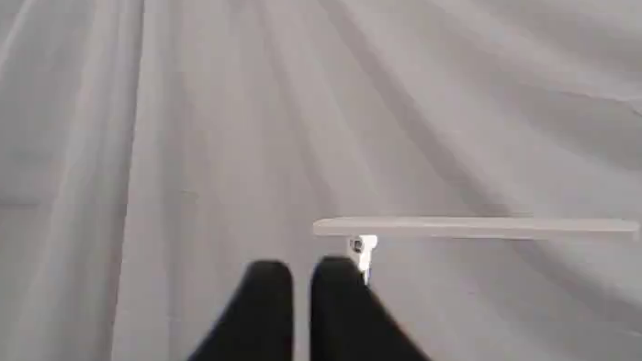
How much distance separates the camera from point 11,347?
1.676 meters

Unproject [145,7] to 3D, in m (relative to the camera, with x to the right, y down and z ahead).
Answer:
(-0.344, -0.338, 1.592)

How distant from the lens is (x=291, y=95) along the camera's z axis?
1.676m

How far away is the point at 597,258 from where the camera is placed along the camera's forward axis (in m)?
1.778

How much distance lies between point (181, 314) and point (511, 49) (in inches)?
34.19

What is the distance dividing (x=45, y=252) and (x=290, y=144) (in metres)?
0.535

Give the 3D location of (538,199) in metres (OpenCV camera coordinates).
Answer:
(0.455, 0.039, 1.763)

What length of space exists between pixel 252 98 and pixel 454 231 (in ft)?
3.173

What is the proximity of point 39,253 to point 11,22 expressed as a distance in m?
0.460

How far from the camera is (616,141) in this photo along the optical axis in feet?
5.828

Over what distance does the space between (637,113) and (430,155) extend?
0.445 metres

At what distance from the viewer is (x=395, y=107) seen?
1718 mm

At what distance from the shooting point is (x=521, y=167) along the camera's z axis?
1762 millimetres

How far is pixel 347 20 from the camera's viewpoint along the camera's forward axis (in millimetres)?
1686

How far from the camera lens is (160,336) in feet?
5.502

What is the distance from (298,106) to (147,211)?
0.372 m

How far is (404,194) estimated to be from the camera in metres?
1.740

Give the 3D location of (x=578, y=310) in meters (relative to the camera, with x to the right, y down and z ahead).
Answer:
(0.545, 0.274, 1.815)
